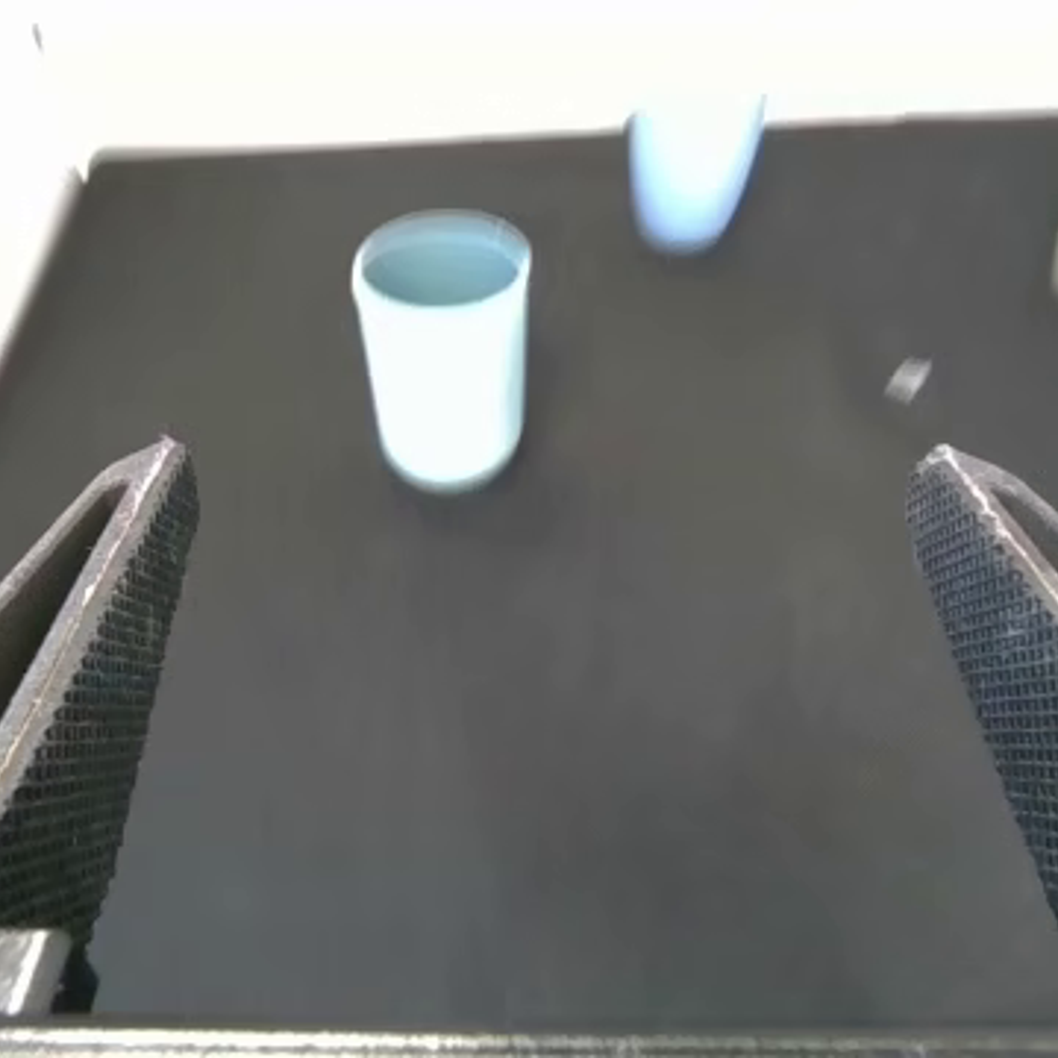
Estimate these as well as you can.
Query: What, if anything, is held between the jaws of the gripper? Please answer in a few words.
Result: Nothing; the gripper is empty.
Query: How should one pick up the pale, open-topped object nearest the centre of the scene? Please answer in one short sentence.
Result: Grasp it gently around its sides and keep it upright, as it may be light and easily deformed.
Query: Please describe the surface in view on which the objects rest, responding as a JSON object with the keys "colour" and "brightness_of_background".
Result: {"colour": "dark grey", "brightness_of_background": "very bright, nearly white"}
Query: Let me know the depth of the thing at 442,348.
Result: 36.9 centimetres
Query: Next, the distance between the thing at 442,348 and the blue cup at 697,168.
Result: 24.4 centimetres
